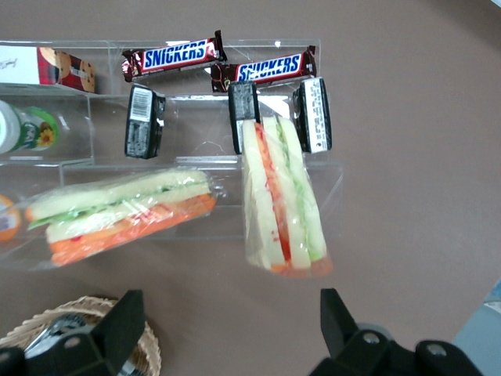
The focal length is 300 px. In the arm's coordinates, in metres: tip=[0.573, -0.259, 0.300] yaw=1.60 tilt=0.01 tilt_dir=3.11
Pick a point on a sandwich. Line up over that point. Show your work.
Sandwich: at (281, 200)
Where the gripper would land: (243, 233)
Gap right in the picture: about 0.031 m
Gap up in the picture: about 0.034 m
Picture right, in the arm's axes = (cos(yaw), sin(yaw)) = (cos(1.60), sin(1.60)) = (-0.029, 1.000)
Picture up, in the arm's axes = (-sin(yaw), cos(yaw)) = (-1.000, -0.029)
Move = gap right * picture right + gap up * picture up = 0.031 * (-0.029, 1.000) + 0.034 * (-1.000, -0.029) = (-0.035, 0.030) m
Goal = tip + move = (0.573, -0.259) + (-0.035, 0.030) = (0.538, -0.229) m
Distance to move = sqrt((-0.035)^2 + 0.030^2) = 0.046 m
Already lined up (within 0.02 m)? 0.046 >= 0.02, so no
